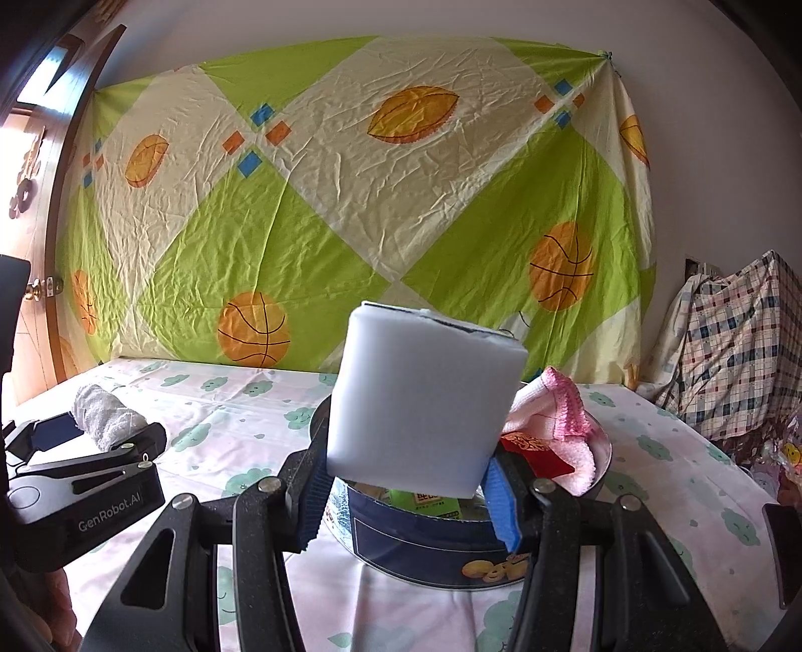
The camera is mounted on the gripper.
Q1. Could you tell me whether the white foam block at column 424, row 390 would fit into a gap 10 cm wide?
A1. Yes.

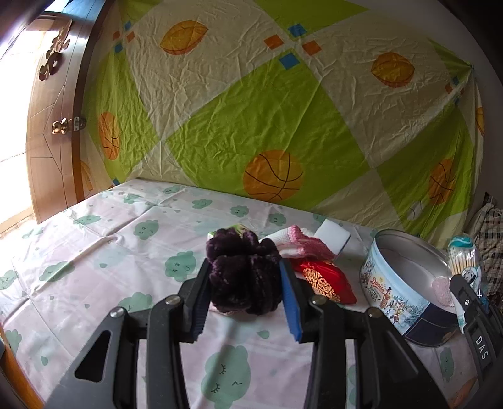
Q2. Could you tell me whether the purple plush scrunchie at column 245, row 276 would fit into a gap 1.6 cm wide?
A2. No.

